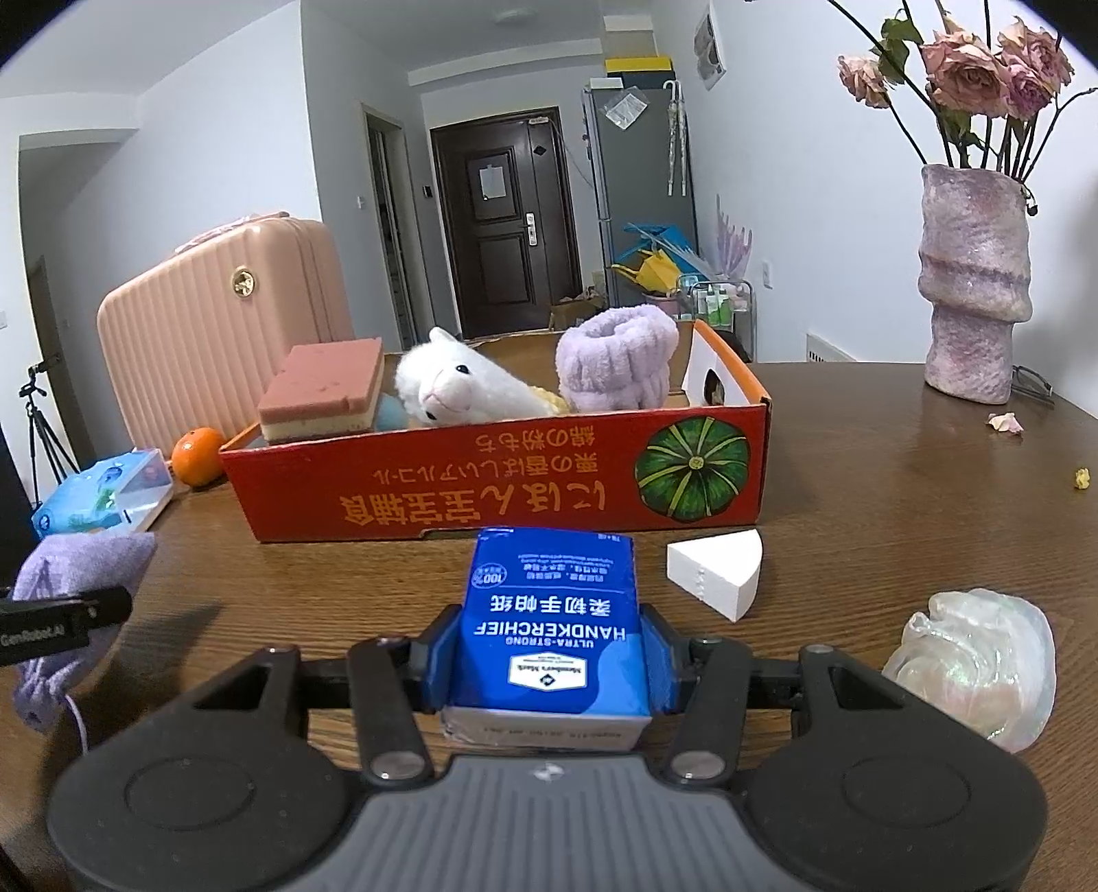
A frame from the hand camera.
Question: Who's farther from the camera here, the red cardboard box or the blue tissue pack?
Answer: red cardboard box

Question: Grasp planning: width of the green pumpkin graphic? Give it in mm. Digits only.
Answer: 61

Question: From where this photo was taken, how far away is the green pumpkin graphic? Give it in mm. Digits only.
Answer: 248

